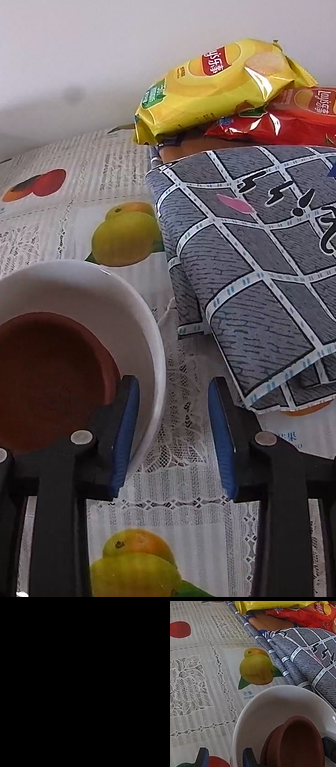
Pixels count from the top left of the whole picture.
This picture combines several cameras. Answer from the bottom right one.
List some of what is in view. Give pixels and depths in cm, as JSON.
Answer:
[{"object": "white bowl", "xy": [281, 707], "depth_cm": 14.6}]

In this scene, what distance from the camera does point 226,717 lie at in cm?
17.0

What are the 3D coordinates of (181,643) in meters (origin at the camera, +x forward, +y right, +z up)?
(0.215, -0.106, 0.066)

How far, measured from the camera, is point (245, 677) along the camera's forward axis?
21.0 cm

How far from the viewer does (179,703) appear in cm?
16.2

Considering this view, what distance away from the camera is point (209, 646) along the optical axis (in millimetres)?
223

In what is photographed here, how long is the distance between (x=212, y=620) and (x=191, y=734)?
8.41 inches

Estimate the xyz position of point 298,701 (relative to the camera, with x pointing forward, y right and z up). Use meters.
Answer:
(0.150, 0.046, -0.016)

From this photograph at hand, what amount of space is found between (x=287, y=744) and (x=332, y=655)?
194 millimetres

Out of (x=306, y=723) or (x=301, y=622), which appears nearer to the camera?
(x=306, y=723)

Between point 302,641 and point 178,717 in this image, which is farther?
point 302,641

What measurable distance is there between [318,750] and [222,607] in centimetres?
32.0

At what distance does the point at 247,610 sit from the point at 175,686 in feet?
0.72

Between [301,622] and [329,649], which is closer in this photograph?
[329,649]

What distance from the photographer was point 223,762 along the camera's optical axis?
0.14 meters

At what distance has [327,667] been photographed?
0.23 m

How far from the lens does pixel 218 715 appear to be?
0.553 feet

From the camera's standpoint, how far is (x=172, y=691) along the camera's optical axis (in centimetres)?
16.8
